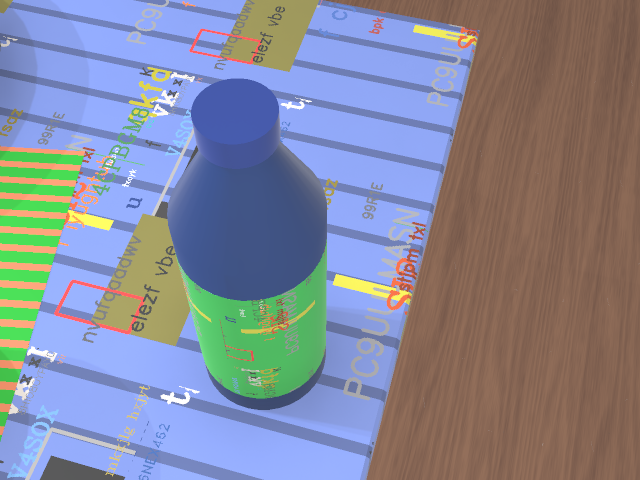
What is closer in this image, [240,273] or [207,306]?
[240,273]

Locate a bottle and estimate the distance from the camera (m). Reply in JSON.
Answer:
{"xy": [251, 249], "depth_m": 0.314}

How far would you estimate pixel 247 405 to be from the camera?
42.6 cm

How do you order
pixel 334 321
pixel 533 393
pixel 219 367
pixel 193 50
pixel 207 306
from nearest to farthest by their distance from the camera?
pixel 207 306, pixel 219 367, pixel 334 321, pixel 193 50, pixel 533 393

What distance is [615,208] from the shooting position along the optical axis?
1556 mm

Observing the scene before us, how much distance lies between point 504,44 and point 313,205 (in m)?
1.567

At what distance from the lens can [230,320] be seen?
351 millimetres

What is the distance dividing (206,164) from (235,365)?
4.73 inches

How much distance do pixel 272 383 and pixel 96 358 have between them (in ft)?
0.339

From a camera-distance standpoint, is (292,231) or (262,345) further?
(262,345)

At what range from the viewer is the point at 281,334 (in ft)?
1.196

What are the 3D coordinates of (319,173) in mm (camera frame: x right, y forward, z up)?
(0, 511, 40)

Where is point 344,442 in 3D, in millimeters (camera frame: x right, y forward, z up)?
(12, 419, -100)

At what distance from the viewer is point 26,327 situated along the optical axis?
17.89 inches

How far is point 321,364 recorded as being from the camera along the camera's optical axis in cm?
43.0

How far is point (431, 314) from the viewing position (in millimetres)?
1436

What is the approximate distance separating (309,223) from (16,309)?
0.215m

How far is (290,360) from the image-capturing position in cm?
38.9
